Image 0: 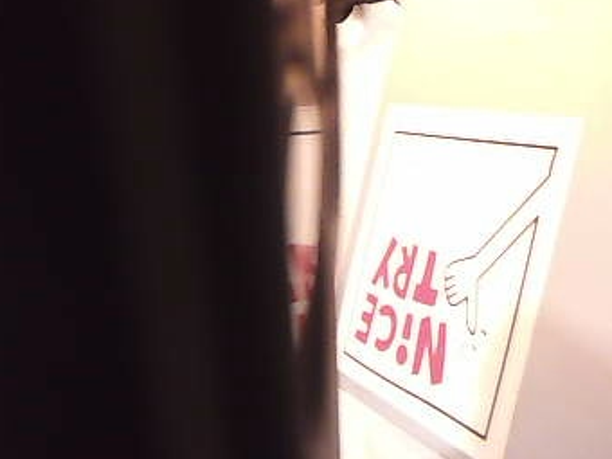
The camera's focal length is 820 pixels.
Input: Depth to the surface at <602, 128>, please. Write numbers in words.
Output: seven inches
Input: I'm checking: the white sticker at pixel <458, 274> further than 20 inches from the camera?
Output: no
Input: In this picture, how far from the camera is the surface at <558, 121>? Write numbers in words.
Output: eight inches
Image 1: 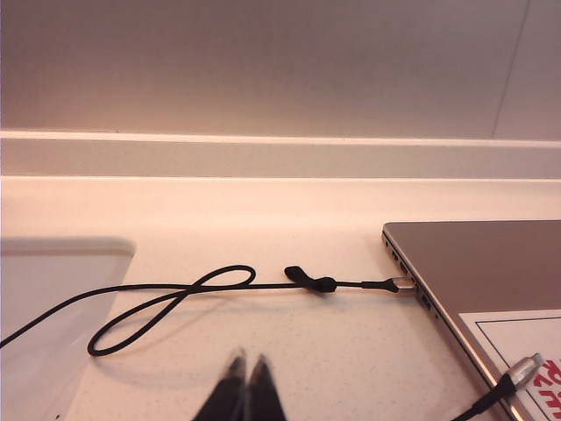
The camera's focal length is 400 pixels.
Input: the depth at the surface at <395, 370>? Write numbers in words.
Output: ten inches
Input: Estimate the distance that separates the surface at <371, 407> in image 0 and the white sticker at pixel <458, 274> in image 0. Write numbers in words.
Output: two inches
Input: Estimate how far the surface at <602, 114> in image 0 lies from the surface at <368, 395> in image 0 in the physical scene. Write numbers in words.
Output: five inches
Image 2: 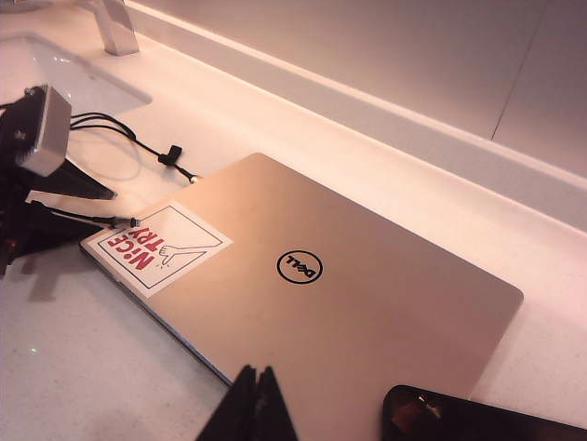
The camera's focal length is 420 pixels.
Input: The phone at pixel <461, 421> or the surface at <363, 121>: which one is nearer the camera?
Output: the phone at pixel <461, 421>
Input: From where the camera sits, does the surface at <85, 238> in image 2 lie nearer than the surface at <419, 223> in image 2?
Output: yes
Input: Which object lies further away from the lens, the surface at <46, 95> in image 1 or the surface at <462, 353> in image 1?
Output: the surface at <46, 95> in image 1
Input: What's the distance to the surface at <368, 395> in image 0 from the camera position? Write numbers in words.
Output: ten inches
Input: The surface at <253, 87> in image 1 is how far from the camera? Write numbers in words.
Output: nineteen inches
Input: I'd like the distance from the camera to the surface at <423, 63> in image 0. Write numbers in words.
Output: ten inches
